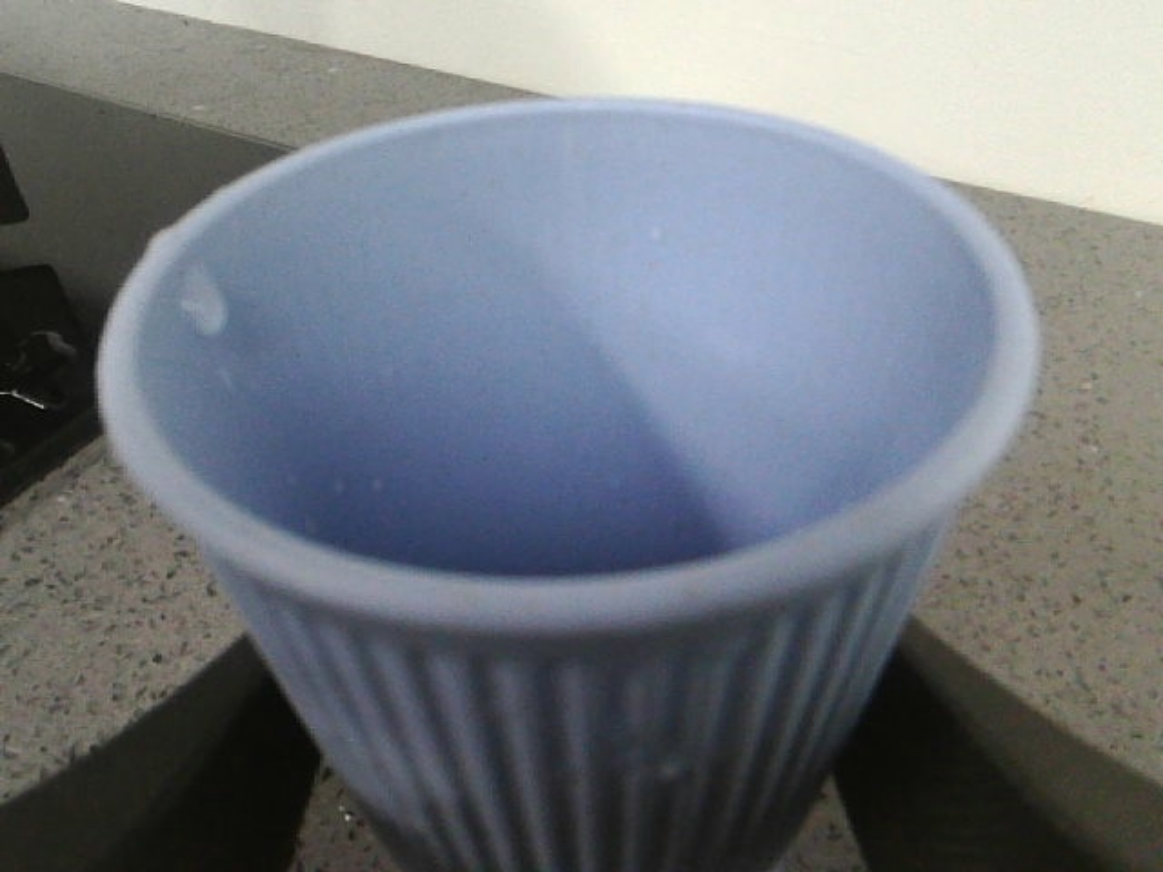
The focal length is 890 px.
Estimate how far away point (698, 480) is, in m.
0.12
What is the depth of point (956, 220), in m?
0.09
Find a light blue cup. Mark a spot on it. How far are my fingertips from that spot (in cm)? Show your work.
Where the fingertips would meet: at (593, 658), depth ~ 11.7 cm
Light blue cup: at (567, 426), depth ~ 12.1 cm
Ahead = object depth - fingertip depth = 12.1 - 11.7 = 0.4 cm
Right of the fingertips ~ -0.3 cm
Down from the fingertips ~ -3.1 cm
Total distance = sqrt(ahead**2 + right**2 + down**2) = sqrt(0.4**2 + (-0.3)**2 + (-3.1)**2) = 3.1 cm
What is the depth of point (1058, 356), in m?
0.25
